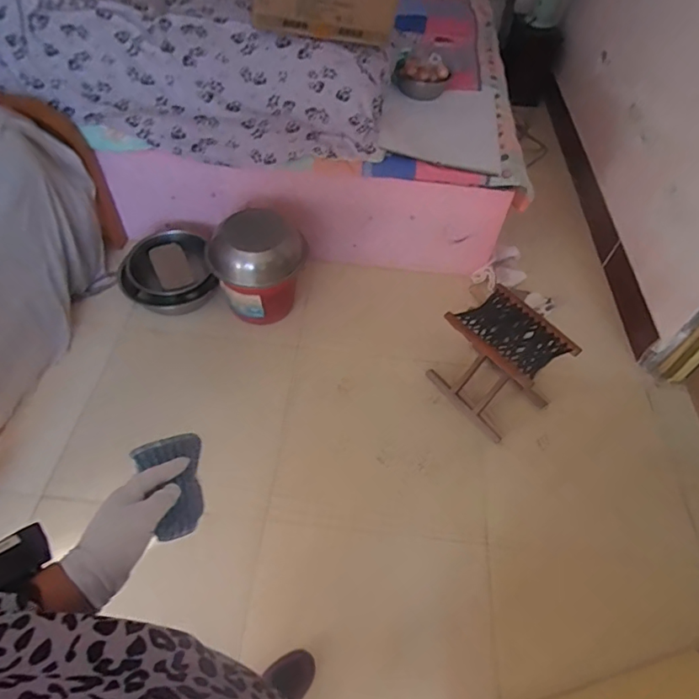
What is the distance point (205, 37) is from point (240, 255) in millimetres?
626

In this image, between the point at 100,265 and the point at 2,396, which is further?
the point at 100,265

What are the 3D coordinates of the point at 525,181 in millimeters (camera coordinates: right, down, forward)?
(569, -542, 1616)

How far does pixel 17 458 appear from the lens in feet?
4.565

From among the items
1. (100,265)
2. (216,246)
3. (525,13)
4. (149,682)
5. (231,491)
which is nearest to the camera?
(149,682)

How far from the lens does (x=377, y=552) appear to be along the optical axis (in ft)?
4.212

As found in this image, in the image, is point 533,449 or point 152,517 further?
point 533,449

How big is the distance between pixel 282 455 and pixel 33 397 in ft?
2.481

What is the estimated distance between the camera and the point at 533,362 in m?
1.348

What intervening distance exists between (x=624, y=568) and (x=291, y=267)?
125.8 cm

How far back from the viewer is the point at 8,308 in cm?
141.1

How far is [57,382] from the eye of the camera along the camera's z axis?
1.534m

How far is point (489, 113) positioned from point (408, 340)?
2.737 feet

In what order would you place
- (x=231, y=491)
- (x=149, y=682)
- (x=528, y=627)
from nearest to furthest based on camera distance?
1. (x=149, y=682)
2. (x=528, y=627)
3. (x=231, y=491)

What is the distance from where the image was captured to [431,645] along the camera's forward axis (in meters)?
1.133

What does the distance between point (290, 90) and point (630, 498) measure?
1585 mm

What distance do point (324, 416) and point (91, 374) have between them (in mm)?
750

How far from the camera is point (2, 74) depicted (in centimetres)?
162.2

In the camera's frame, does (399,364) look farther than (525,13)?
No

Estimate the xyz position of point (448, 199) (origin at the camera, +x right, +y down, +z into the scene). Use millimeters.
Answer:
(329, -500, 1669)

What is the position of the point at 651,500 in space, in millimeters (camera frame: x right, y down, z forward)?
(885, 443, 1470)

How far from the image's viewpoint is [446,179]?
161.5 centimetres

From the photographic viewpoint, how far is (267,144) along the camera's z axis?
156.1 centimetres
